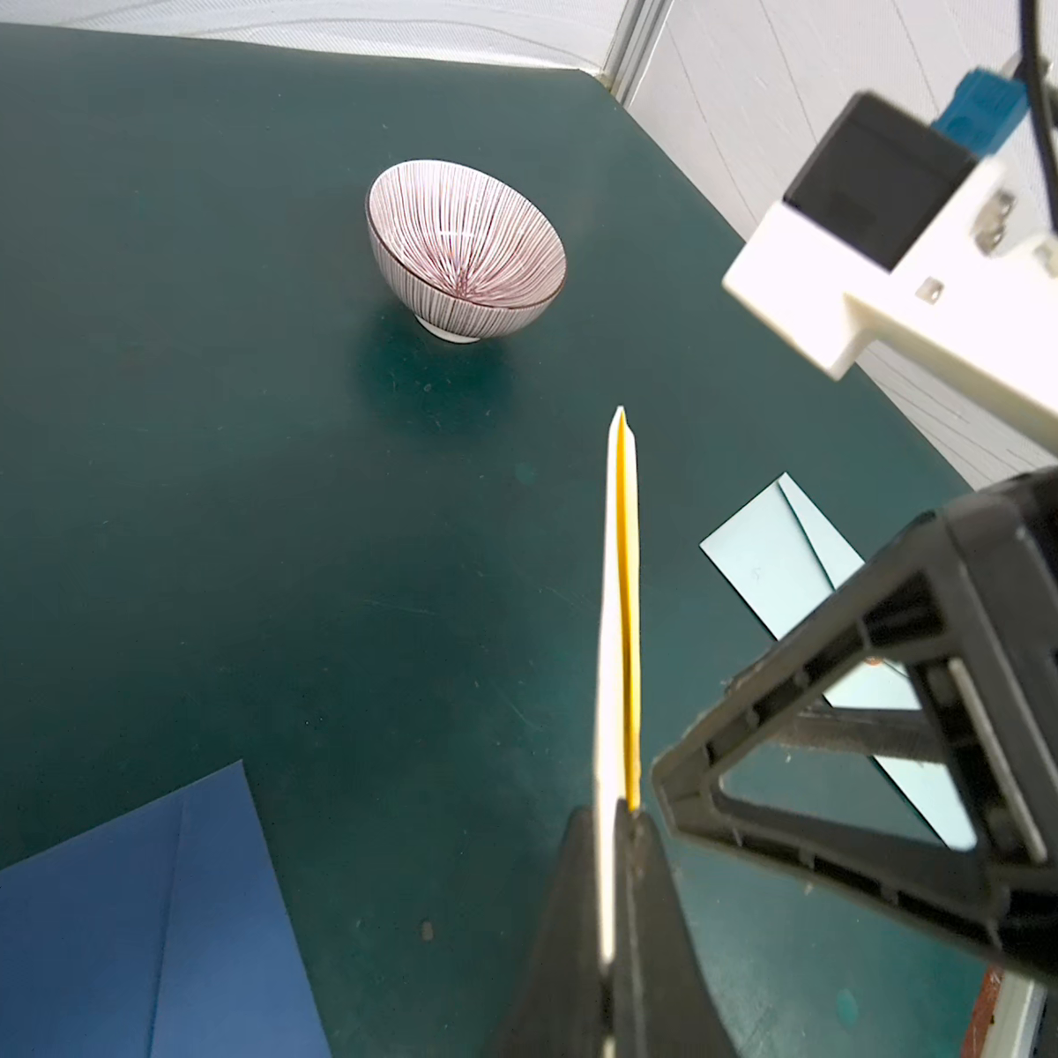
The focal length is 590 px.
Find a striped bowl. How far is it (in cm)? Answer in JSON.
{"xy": [468, 251], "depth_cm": 37.6}
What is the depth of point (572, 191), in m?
0.51
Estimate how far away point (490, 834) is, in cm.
23.7
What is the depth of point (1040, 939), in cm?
8.7
